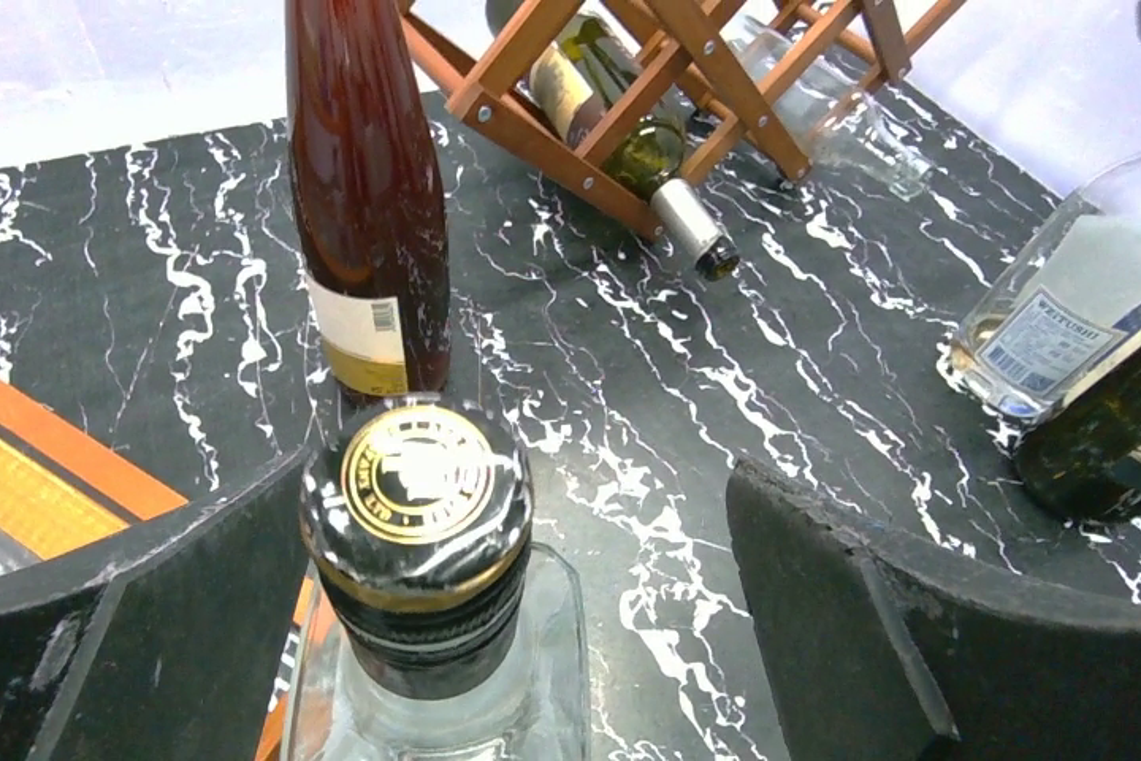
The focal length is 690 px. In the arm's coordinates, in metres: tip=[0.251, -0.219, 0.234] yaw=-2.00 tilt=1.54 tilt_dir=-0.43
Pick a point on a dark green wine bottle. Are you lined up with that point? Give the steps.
Dark green wine bottle: at (1118, 452)
Going straight down, the gripper lands at: (485, 710)
Gap right in the picture ≈ 0.328 m
Gap up in the picture ≈ 0.116 m
Picture right, in the arm's axes = (cos(yaw), sin(yaw)) = (cos(-2.00), sin(-2.00)) = (-0.416, -0.909)
Picture up, in the arm's axes = (-sin(yaw), cos(yaw)) = (0.909, -0.416)
Move = gap right * picture right + gap up * picture up = 0.328 * (-0.416, -0.909) + 0.116 * (0.909, -0.416) = (-0.031, -0.346) m
New position = tip + move = (0.251, -0.219) + (-0.031, -0.346) = (0.220, -0.565) m
Distance to move = sqrt((-0.031)^2 + (-0.346)^2) = 0.347 m
Lined up (within 0.02 m)? 0.347 >= 0.02, so no
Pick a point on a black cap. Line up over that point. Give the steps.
Black cap: at (417, 487)
Going straight down, the gripper lands at: (485, 710)
Gap right in the picture ≈ -0.016 m
Gap up in the picture ≈ -0.038 m (measured parallel to the ground, though from here the point appears above the landing spot)
Picture right, in the arm's axes = (cos(yaw), sin(yaw)) = (cos(-2.00), sin(-2.00)) = (-0.416, -0.909)
Picture up, in the arm's axes = (-sin(yaw), cos(yaw)) = (0.909, -0.416)
Move = gap right * picture right + gap up * picture up = -0.016 * (-0.416, -0.909) + (-0.038) * (0.909, -0.416) = (-0.028, 0.030) m
New position = tip + move = (0.251, -0.219) + (-0.028, 0.030) = (0.223, -0.189) m
Distance to move = sqrt((-0.028)^2 + 0.030^2) = 0.041 m
Lined up already (within 0.02 m)? 0.041 >= 0.02, so no
